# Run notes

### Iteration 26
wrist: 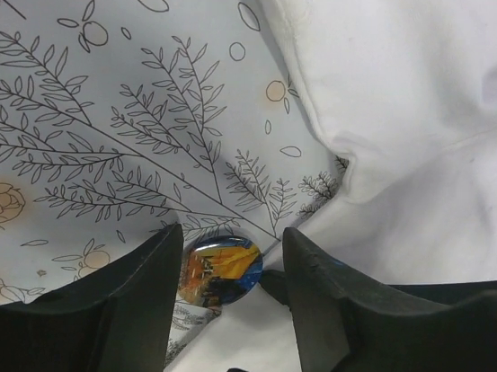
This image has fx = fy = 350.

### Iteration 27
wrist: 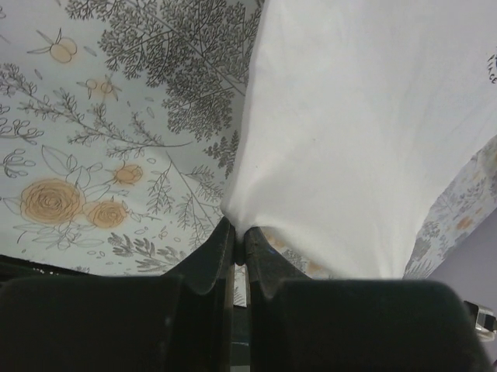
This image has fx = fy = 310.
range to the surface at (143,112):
216 mm
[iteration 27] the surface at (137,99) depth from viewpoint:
210 mm
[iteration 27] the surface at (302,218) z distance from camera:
233 mm
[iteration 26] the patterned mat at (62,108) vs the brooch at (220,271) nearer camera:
the patterned mat
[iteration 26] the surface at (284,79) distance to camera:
134 mm
